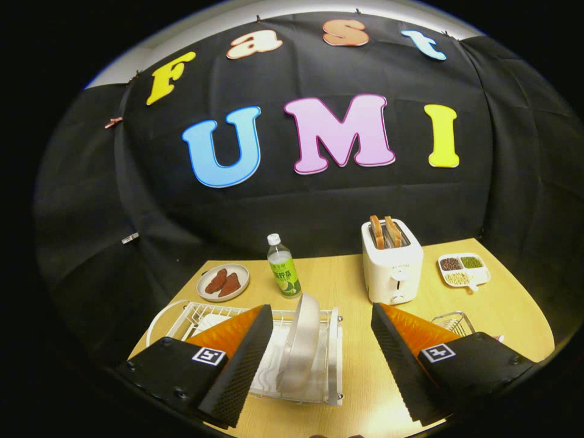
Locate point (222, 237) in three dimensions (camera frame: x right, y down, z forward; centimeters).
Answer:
(-28.7, 8.4, 78.7)

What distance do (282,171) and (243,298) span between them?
48.0cm

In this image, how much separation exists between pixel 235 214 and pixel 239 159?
23.4cm

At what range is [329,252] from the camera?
76.0 centimetres

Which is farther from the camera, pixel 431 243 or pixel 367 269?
pixel 431 243

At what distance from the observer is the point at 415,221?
2.219 ft

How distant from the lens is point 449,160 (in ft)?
1.836

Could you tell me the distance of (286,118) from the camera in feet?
1.884

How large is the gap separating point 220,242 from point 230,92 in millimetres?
680

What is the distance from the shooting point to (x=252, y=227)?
74.8 centimetres

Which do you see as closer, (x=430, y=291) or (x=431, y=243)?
(x=430, y=291)

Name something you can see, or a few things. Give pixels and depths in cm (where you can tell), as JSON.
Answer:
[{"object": "plate", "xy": [299, 350]}, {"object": "dish rack", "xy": [334, 364], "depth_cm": 27.2}]

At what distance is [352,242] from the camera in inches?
28.84

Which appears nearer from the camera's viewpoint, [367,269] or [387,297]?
[387,297]

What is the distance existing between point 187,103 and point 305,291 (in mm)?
900

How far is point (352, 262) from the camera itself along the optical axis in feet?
2.056

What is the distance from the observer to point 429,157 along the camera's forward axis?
1.865ft

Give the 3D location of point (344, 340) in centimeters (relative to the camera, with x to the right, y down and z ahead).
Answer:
(10.2, 30.4, 34.6)
